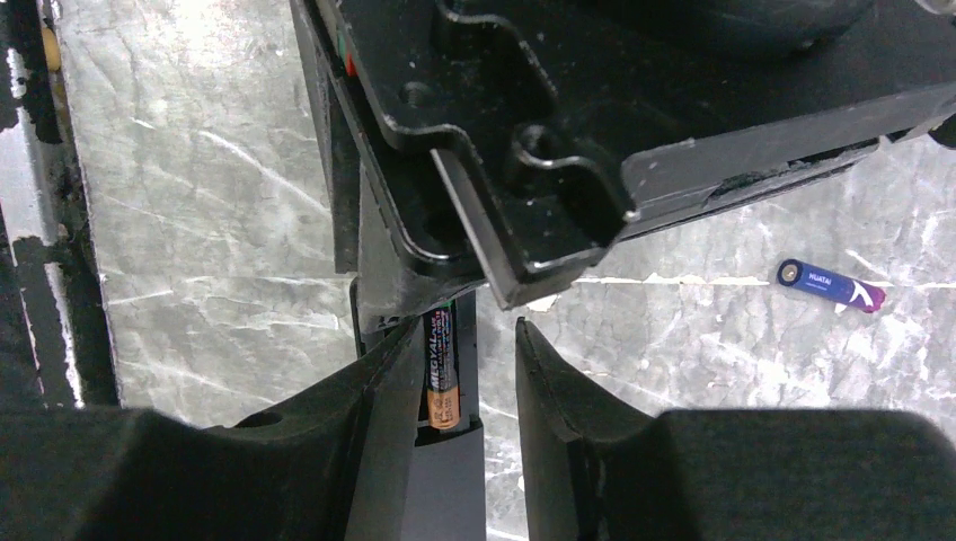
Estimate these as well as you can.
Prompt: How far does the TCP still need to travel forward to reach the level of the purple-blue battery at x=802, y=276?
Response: Around 1.0in forward.

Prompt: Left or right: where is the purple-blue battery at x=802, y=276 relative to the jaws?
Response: For the purple-blue battery at x=802, y=276, it's right.

